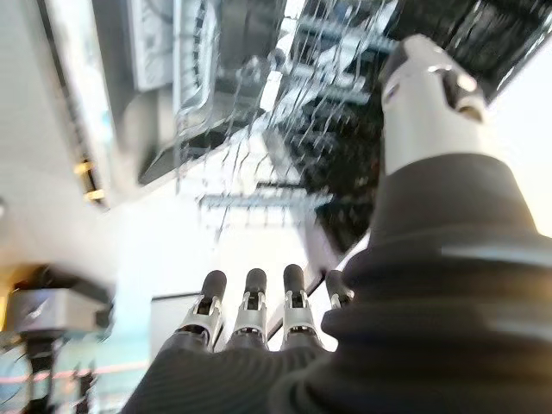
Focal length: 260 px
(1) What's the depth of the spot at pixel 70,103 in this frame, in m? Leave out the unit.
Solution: 0.384
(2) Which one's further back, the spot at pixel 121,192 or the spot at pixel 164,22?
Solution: spot at pixel 121,192
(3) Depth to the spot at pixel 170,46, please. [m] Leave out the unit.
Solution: 0.359
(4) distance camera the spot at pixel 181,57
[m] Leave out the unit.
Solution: 0.362
